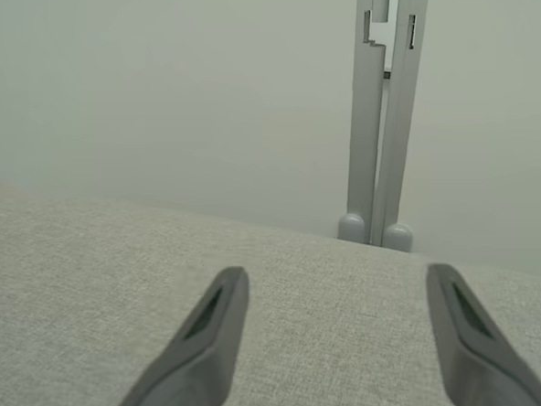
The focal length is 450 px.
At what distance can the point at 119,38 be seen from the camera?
68.6 centimetres

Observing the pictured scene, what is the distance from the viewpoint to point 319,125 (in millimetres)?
614

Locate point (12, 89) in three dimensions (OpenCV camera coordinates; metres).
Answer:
(-0.426, -0.187, 0.810)

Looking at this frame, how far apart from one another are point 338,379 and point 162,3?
0.581 m

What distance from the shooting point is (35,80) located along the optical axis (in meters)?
0.783

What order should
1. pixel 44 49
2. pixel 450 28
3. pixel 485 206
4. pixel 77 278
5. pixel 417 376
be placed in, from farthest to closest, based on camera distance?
pixel 44 49, pixel 485 206, pixel 450 28, pixel 77 278, pixel 417 376

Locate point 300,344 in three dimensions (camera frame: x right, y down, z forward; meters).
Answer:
(0.016, 0.072, 0.226)

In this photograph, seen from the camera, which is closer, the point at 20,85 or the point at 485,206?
the point at 485,206

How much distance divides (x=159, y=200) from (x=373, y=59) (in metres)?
0.421

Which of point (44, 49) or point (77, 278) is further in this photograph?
point (44, 49)

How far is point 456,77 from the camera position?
0.512 m

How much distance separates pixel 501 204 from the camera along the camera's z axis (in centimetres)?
54.5

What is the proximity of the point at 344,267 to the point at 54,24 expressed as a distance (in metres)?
0.638

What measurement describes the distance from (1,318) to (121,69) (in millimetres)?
525

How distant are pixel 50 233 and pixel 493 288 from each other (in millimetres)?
316

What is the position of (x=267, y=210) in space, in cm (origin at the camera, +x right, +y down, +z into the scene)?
(-0.3, 1.3, 70.3)

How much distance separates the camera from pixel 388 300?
262 millimetres

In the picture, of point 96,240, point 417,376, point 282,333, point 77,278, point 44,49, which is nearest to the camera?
point 417,376

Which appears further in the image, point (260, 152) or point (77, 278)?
point (260, 152)

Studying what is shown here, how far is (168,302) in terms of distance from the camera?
262 millimetres

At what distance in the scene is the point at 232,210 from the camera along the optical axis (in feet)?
2.392

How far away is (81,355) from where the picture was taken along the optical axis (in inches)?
8.87

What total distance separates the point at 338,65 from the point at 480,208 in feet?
0.842
